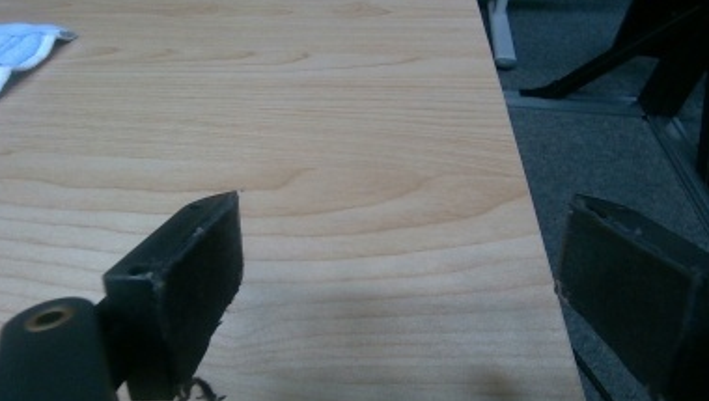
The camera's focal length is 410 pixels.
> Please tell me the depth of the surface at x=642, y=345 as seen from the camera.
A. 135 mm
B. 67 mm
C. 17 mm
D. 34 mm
B.
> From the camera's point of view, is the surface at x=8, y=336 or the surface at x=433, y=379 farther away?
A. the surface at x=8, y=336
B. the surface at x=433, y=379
B.
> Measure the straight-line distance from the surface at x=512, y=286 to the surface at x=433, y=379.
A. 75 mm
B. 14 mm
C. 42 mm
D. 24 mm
C.
